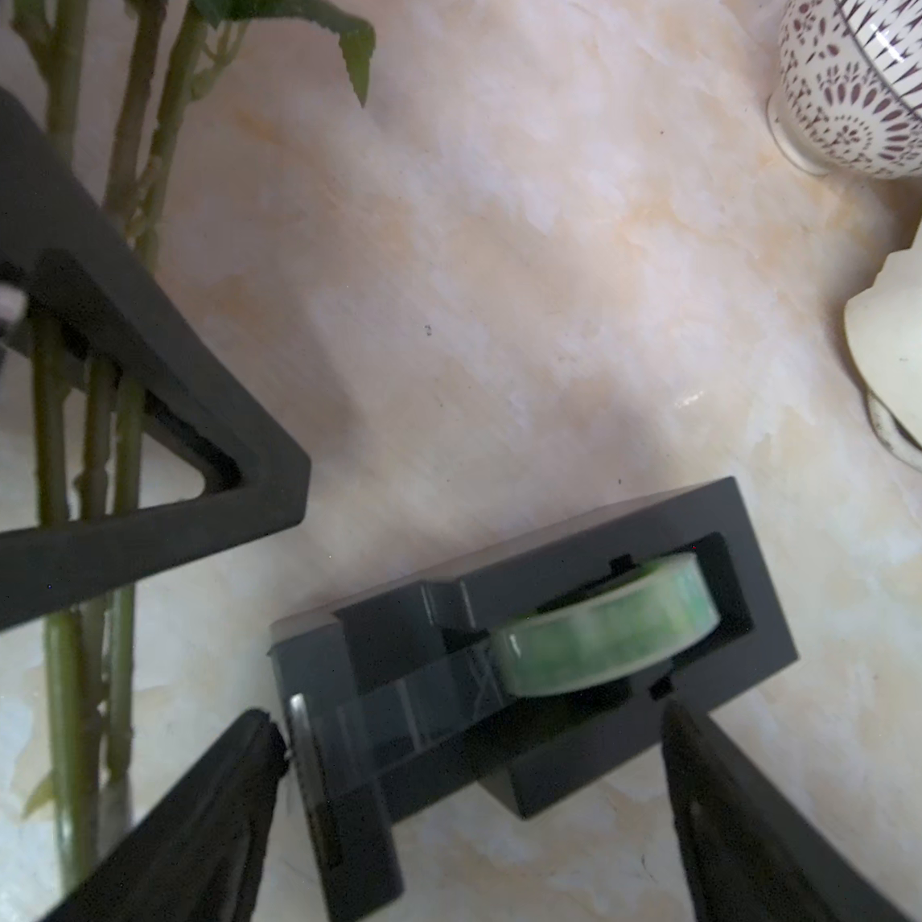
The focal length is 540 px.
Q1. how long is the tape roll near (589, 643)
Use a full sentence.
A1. The longest visible dimension of the tape roll near (589, 643) is 4.6 centimeters.

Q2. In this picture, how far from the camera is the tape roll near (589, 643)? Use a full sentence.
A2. Seen from the camera, the tape roll near (589, 643) lies at a depth of 10.3 centimeters.

